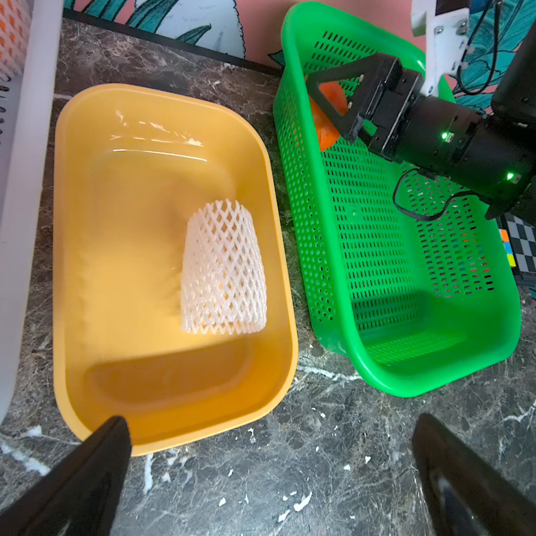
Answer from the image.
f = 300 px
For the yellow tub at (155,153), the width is 16.2 centimetres.
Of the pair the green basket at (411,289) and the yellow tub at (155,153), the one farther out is the green basket.
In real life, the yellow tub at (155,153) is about 24.5 centimetres long.
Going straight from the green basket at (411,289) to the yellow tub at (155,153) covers 35.5 centimetres.
